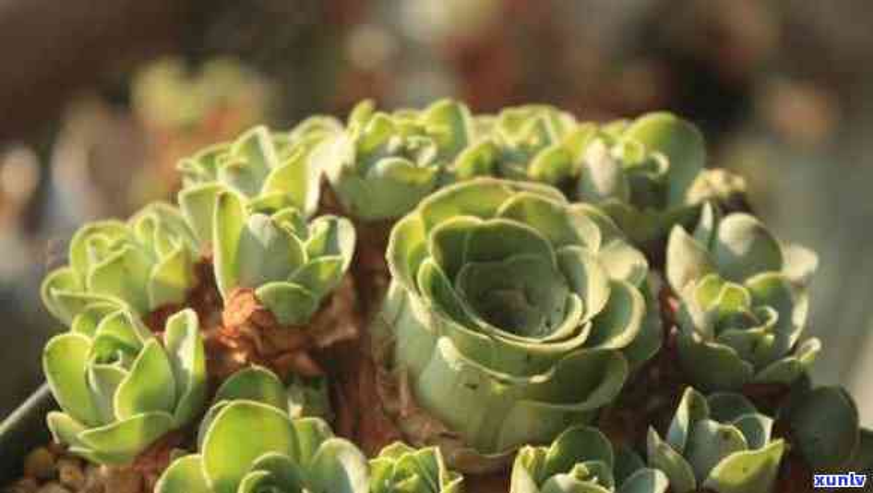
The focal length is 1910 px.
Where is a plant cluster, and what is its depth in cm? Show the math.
Position in the image: (449, 316)
Edges: (48, 304), (803, 322)
Size in pixels = sqrt((803 - 48)^2 + (322 - 304)^2) = 755 px
Actual size ≈ 12.7 cm
Depth = focal length * actual size / size in pixels = 1910 * 12.7 / 755 = 32.1 cm
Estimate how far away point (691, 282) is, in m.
0.333
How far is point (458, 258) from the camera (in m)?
0.316
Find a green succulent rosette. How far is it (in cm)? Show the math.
Position in the image: (511, 313)
Edges: (487, 179), (535, 439)
Size in pixels = sqrt((535 - 487)^2 + (439 - 179)^2) = 264 px
Actual size ≈ 4.3 cm
Depth = focal length * actual size / size in pixels = 1910 * 4.3 / 264 = 31.1 cm
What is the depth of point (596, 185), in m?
0.349
